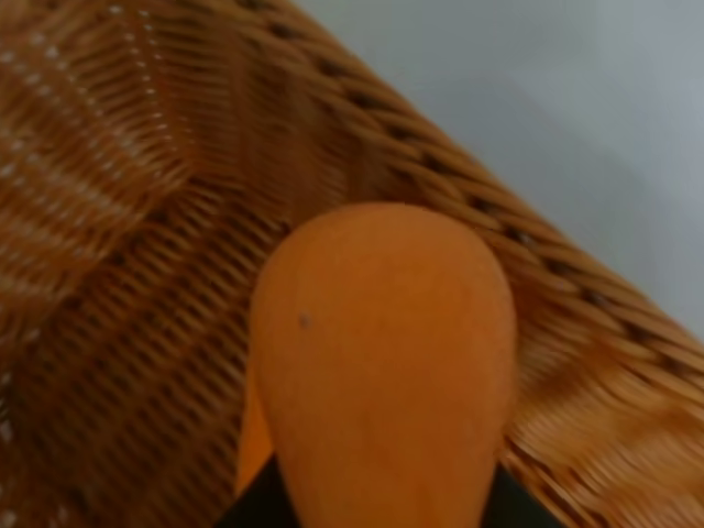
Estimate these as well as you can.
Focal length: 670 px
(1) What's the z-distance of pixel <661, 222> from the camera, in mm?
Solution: 233 mm
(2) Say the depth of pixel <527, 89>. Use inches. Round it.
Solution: 9 in
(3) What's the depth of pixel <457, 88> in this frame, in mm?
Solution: 240 mm
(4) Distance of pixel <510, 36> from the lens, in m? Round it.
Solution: 0.24 m
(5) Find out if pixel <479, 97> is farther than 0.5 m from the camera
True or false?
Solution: false
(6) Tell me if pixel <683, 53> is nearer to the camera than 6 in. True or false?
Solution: false
